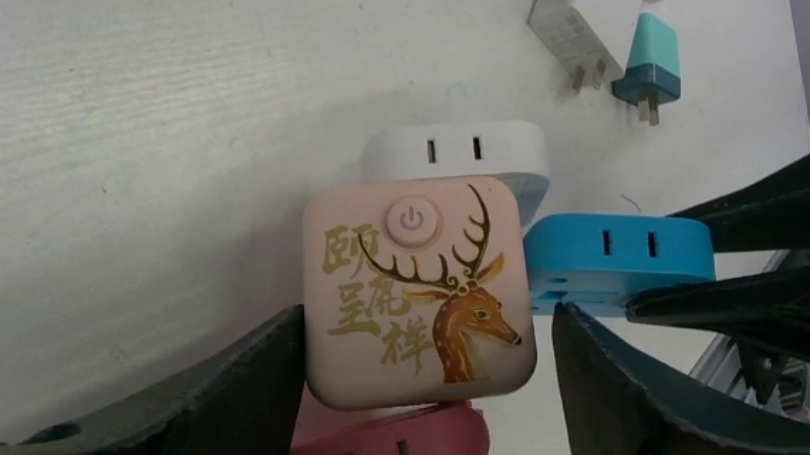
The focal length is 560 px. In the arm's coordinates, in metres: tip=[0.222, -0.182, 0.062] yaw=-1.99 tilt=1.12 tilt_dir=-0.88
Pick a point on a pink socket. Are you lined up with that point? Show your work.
Pink socket: pixel (419, 293)
Where the gripper would land if lowered vertically: (433, 310)
Gap right in the image ≈ -0.012 m
Gap up in the image ≈ 0.005 m
Image right, in the arm's axes = (cos(yaw), sin(yaw)) = (cos(-1.99), sin(-1.99)) = (-0.407, -0.913)
Image up, in the arm's axes = (-sin(yaw), cos(yaw)) = (0.913, -0.407)
Move = gap right × image right + gap up × image up = -0.012 × (-0.407, -0.913) + 0.005 × (0.913, -0.407) = (0.009, 0.009) m
Target = tip + move = (0.222, -0.182) + (0.009, 0.009) = (0.231, -0.173) m
Distance to move = √(0.009² + 0.009²) = 0.013 m
Lined up (within 0.02 m)? 0.013 < 0.02, so yes
